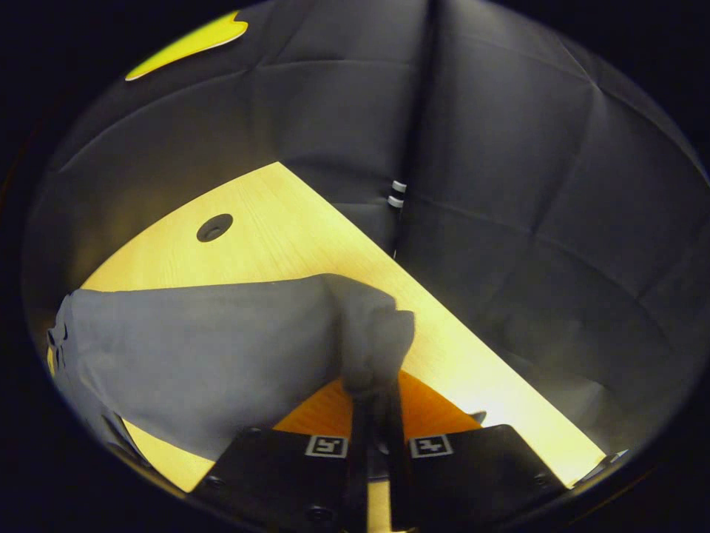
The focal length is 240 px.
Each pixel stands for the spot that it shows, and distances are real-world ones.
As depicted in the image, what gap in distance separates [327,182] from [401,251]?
0.842ft

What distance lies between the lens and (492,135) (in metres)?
0.26

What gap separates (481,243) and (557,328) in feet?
0.87

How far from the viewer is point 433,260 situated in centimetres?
50.0

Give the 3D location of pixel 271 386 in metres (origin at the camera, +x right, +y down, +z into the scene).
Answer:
(-0.060, 0.094, 0.139)

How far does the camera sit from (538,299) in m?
0.35

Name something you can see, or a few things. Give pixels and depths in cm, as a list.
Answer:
- sleeve cuff (373,337): 15.5 cm

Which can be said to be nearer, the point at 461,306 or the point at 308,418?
the point at 308,418

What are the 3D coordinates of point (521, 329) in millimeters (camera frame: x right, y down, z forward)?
(366, 158, 412)

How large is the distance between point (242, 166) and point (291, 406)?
1.357 feet

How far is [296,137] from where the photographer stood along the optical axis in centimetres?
35.3

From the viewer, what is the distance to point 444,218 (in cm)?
42.1

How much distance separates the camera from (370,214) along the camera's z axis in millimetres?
542

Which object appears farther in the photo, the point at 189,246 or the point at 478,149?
the point at 478,149

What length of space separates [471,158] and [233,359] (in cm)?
42.2

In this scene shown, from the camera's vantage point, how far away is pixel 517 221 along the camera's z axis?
1.042 feet

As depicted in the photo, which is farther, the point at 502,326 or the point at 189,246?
the point at 502,326

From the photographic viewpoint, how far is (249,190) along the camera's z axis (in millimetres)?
325
